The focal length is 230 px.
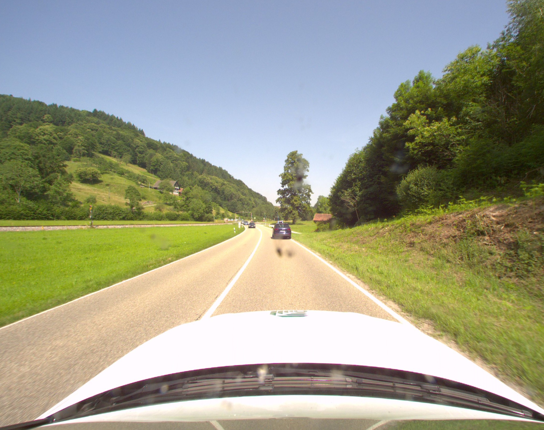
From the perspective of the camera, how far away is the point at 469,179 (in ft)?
42.0

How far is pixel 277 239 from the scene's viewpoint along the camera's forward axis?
22423 millimetres

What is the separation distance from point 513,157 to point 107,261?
2381 centimetres

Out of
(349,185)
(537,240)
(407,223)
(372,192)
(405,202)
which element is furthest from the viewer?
(349,185)

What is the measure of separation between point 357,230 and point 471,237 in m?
8.18

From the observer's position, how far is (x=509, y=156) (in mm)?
12204

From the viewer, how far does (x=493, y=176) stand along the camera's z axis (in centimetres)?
1182

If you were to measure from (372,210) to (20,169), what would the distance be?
8872cm

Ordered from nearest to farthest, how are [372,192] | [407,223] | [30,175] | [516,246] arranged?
1. [516,246]
2. [407,223]
3. [372,192]
4. [30,175]

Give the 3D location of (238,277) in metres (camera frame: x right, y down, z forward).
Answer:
(-0.92, 1.76, 6.52)

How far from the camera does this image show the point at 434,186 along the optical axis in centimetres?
1441

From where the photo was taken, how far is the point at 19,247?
1971 centimetres

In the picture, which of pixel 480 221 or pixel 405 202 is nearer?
pixel 480 221

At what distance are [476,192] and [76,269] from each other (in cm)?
2085

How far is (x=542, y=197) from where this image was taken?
241 inches

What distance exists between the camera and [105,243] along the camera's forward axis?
2445 centimetres

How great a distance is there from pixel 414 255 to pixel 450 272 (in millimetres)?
1968

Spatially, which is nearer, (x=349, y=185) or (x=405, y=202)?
(x=405, y=202)

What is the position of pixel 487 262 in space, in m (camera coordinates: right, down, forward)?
(5.57, 1.22, 5.56)

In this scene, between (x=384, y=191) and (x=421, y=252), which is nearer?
(x=421, y=252)

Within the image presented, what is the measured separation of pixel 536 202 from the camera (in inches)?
241

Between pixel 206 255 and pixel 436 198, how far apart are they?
13.5m

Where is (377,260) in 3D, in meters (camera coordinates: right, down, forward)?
(3.70, 1.57, 7.72)
